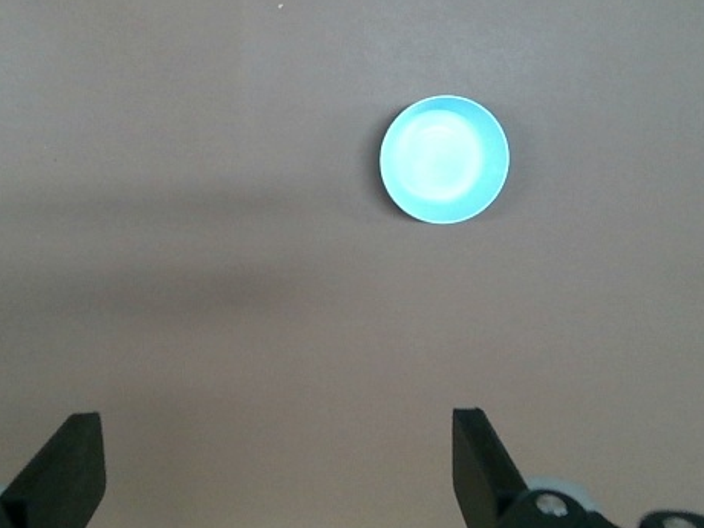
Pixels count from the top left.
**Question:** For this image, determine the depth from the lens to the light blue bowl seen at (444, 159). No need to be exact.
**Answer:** 0.59 m

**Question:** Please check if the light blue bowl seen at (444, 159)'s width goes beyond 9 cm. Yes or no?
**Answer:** Yes

